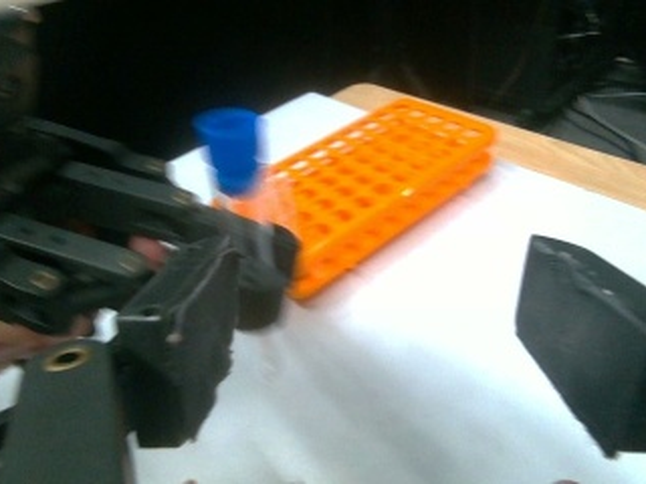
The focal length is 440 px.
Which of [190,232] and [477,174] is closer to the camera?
[190,232]

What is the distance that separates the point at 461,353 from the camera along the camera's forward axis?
0.28 m

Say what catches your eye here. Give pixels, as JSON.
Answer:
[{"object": "blue-capped tube", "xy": [233, 150]}]

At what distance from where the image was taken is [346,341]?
12.00 inches

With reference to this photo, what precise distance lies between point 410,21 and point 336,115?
1125mm

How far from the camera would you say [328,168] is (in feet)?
1.27

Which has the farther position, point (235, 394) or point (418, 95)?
point (418, 95)

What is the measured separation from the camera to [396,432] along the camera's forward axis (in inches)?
9.93

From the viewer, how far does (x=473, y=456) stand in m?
0.23

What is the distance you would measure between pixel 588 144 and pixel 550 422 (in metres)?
1.54

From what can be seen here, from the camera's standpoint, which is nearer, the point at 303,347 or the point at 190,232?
the point at 190,232

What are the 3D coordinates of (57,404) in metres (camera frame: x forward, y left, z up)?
(0.058, 0.034, -0.021)

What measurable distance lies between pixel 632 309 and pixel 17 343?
7.46 inches

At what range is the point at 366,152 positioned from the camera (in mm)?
394

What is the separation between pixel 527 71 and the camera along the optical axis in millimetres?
1398

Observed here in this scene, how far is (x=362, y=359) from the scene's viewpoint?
29.2cm

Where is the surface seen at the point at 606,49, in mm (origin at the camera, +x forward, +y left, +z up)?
(1659, -1102, 748)
